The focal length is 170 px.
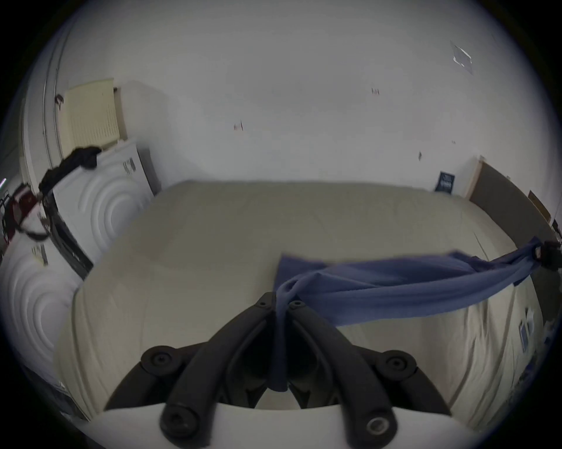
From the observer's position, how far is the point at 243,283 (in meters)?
0.333

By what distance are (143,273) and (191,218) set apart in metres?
0.251

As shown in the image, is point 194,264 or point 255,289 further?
point 194,264

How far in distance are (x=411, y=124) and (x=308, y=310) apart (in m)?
0.979

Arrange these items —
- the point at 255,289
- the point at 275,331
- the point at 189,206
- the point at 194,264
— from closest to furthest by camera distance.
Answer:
the point at 275,331, the point at 255,289, the point at 194,264, the point at 189,206

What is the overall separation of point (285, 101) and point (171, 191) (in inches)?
27.19

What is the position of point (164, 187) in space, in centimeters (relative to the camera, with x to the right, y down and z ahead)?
(-78.1, -25.1, 91.6)

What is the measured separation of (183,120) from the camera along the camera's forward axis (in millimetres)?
653

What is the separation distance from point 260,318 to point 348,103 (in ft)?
2.725

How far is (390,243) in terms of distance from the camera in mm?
404

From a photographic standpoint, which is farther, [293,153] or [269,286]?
[293,153]

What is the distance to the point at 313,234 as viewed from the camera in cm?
44.8

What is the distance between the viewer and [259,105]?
61.6 cm

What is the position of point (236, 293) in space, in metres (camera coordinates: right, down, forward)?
(-0.092, 0.139, 0.314)

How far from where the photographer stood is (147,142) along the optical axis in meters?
0.716

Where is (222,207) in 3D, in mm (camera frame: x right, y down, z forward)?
(-214, -64, 572)

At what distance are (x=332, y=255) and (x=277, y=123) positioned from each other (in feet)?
2.043

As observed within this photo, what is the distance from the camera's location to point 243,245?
16.49 inches

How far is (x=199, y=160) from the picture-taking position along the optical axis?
31.41 inches

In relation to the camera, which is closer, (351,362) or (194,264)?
(351,362)

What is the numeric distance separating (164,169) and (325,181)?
0.970 m

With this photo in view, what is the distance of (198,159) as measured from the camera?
79.4 cm

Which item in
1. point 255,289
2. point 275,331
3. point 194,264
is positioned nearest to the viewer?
point 275,331
